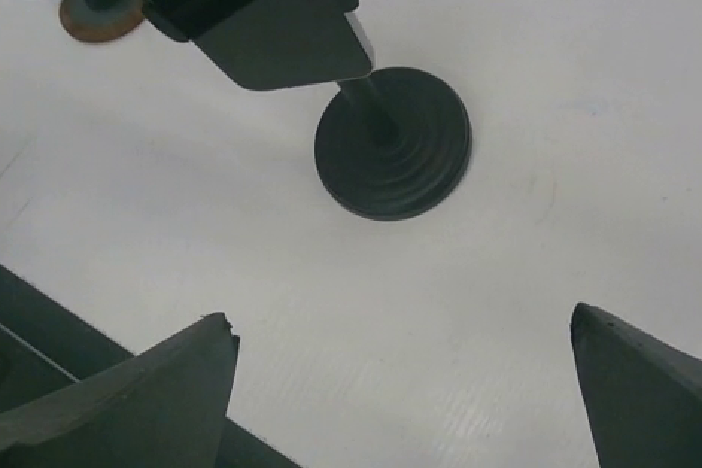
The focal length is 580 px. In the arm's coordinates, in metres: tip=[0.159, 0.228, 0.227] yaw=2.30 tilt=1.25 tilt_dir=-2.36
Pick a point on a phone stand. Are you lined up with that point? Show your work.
Phone stand: at (392, 163)
Going straight down, the gripper lands at: (461, 409)
Gap right in the picture ≈ -0.040 m
Gap up in the picture ≈ 0.161 m
Picture right, in the arm's axes = (cos(yaw), sin(yaw)) = (cos(2.30), sin(2.30)) = (-0.666, 0.746)
Picture up, in the arm's axes = (-sin(yaw), cos(yaw)) = (-0.746, -0.666)
Move = gap right × picture right + gap up × picture up = -0.040 × (-0.666, 0.746) + 0.161 × (-0.746, -0.666) = (-0.093, -0.137) m
New position = tip + move = (0.159, 0.228) + (-0.093, -0.137) = (0.066, 0.091) m
Distance to move = √((-0.093)² + (-0.137)²) = 0.166 m
Lined up (within 0.02 m)? 0.166 ≥ 0.02, so no
